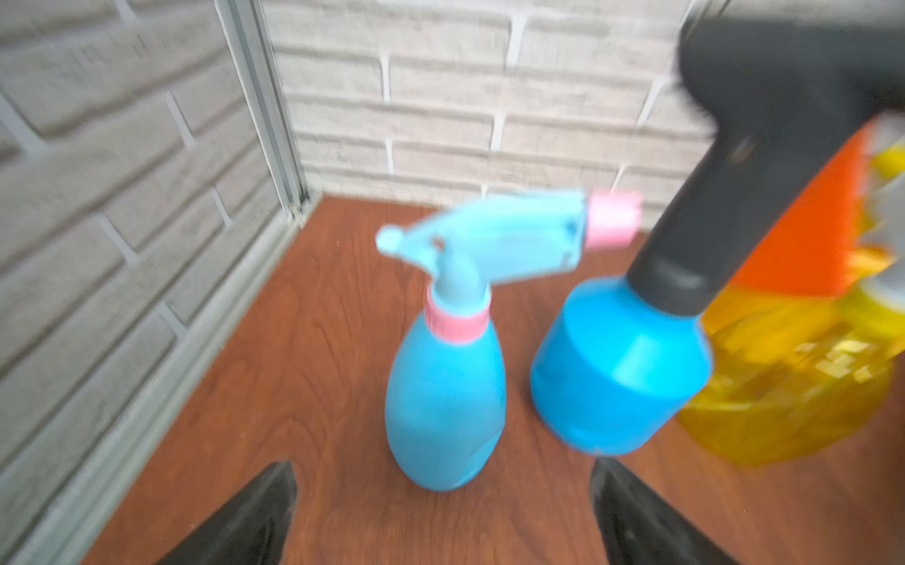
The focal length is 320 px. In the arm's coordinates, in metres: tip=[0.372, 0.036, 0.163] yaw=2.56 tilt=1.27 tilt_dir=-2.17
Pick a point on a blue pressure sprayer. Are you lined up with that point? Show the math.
Blue pressure sprayer: pixel (501, 240)
Going straight down, the gripper lands at: (433, 558)
Gap right in the image ≈ 0.018 m
Gap up in the image ≈ 0.057 m
Image right, in the arm's axes = (cos(yaw), sin(yaw)) = (cos(2.56), sin(2.56)) = (-0.836, 0.549)
Image up, in the arm's axes = (-sin(yaw), cos(yaw)) = (-0.549, -0.836)
Move = gap right * image right + gap up * image up = 0.018 * (-0.836, 0.549) + 0.057 * (-0.549, -0.836) = (-0.046, -0.038) m
Goal = tip + move = (0.372, 0.036) + (-0.046, -0.038) = (0.326, -0.002) m
Distance to move = sqrt((-0.046)^2 + (-0.038)^2) = 0.060 m
Lined up (within 0.02 m)? 0.060 >= 0.02, so no
